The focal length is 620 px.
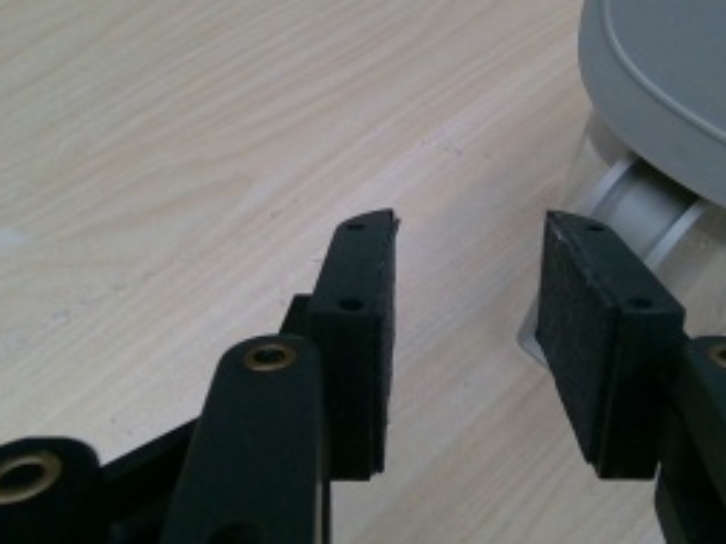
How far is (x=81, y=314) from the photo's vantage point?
0.23 m

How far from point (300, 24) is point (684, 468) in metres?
0.29

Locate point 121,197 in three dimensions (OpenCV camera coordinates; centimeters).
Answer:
(-9.4, -2.9, 25.3)

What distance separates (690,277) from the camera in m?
0.16

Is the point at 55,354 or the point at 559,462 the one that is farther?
the point at 55,354

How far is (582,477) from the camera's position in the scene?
0.623 feet

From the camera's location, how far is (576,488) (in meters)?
0.19

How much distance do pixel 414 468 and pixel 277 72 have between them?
190 millimetres

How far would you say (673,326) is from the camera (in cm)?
7.6

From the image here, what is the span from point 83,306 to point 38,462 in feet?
0.57

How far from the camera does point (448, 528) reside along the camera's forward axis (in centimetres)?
18.4

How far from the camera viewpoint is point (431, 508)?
0.613 feet

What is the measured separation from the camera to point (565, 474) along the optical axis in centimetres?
19.0

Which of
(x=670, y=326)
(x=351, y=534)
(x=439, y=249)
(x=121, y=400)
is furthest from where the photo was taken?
(x=439, y=249)

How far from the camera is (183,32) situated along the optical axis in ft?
1.01

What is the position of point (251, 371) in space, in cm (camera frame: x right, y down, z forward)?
(-1.3, 1.2, 7.5)

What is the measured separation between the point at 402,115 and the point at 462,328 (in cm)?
10.8

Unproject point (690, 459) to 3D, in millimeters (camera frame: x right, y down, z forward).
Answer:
(40, 23, 72)

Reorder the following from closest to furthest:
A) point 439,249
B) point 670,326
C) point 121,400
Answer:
point 670,326, point 121,400, point 439,249

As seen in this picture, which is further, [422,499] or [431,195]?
[431,195]

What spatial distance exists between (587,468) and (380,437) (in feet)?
0.43

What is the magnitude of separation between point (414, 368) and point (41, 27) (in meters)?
0.25
